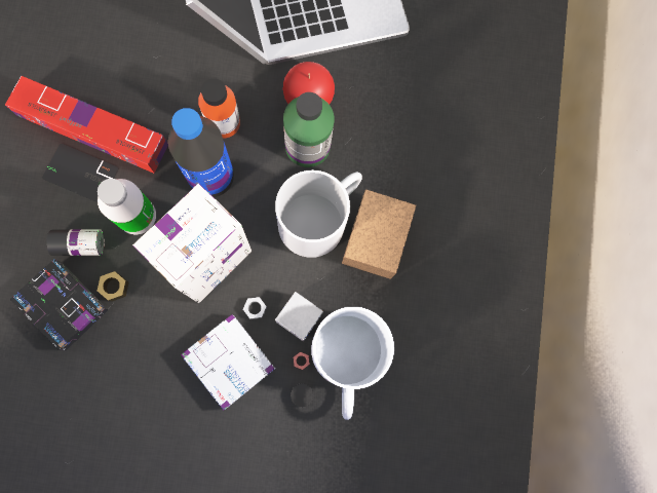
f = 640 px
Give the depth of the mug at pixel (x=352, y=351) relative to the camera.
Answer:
32.0 inches
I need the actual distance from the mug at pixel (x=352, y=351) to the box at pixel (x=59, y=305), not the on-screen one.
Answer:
14.5 inches
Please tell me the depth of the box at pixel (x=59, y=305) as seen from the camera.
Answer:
30.9 inches
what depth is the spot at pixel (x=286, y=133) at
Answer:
30.6 inches
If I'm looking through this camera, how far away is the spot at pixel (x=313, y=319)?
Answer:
30.7 inches
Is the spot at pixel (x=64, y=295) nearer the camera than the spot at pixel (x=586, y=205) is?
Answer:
yes
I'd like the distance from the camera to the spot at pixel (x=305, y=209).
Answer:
33.3 inches
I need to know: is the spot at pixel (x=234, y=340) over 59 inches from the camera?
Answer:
no
